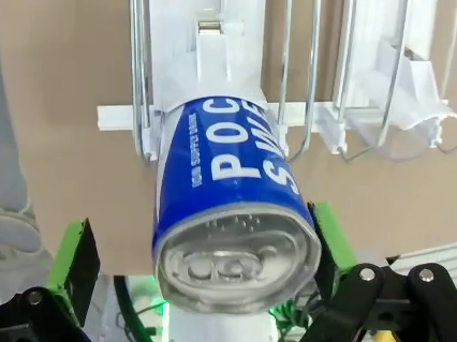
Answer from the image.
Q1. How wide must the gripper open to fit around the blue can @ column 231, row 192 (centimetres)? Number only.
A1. 4.5

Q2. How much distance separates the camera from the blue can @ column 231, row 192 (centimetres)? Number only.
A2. 10.6

